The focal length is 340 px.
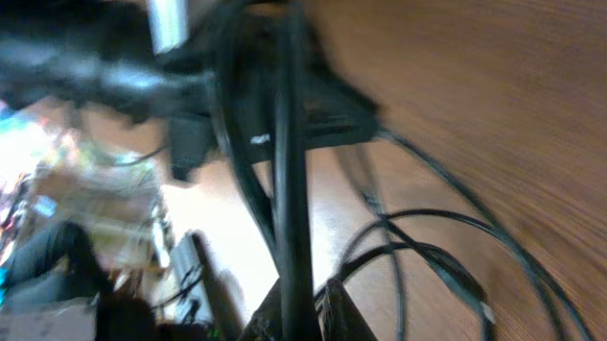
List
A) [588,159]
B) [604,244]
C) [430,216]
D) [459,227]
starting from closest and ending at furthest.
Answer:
[604,244]
[588,159]
[459,227]
[430,216]

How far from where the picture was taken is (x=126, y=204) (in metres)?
2.42

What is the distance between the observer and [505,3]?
32.6cm

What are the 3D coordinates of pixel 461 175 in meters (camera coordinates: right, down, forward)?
(0.143, 0.005, 0.302)

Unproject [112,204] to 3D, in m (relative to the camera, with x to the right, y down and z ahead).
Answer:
(-1.325, 0.240, 2.372)

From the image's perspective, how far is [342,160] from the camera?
16.00 inches

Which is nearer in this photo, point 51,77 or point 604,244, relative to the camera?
point 51,77

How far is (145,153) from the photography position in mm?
842

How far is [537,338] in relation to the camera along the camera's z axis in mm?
228

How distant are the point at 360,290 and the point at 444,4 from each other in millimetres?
327

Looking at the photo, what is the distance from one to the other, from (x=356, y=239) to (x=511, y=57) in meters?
0.23

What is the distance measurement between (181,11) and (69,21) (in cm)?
5.3

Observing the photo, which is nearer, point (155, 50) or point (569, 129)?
point (155, 50)

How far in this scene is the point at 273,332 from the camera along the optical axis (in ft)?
0.21

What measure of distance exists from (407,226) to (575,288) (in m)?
0.13

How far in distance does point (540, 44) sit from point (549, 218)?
15.6cm

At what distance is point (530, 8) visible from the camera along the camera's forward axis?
307mm

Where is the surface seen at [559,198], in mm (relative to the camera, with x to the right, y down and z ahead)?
(190, 21, 245)

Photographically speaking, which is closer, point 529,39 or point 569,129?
point 569,129

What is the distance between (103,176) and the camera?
2396mm

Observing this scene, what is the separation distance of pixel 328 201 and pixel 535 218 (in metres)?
0.21

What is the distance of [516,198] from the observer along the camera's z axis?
10.41 inches

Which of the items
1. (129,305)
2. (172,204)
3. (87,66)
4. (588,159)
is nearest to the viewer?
(87,66)
